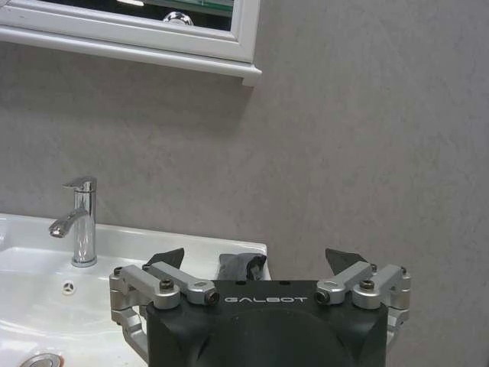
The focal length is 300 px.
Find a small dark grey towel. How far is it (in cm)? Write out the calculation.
Location: (241, 267)
Endpoints: (220, 266), (263, 266)
Size in pixels = 263 - 220 = 43 px
Physical size: about 8.9 cm
Distance from the camera = focal length * physical size / size in pixels = 300 * 8.9 / 43 = 62.1 cm
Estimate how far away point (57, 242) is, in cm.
65.3
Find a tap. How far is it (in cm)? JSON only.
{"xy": [80, 218], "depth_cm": 58.1}
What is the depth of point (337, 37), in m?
0.630
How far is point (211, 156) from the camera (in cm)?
67.6
